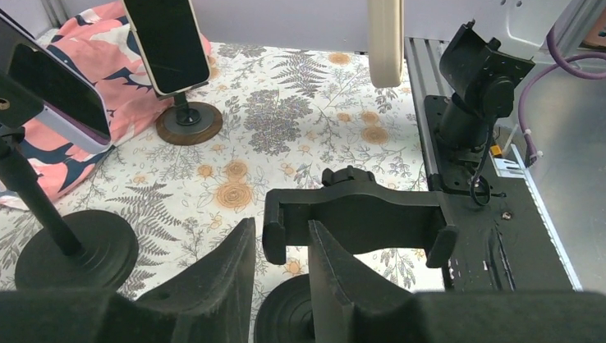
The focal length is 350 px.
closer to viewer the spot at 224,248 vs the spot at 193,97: spot at 224,248
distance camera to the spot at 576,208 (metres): 0.430
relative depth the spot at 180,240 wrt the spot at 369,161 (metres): -0.101
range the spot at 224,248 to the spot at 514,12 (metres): 0.384
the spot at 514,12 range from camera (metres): 0.356
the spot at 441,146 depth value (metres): 0.485
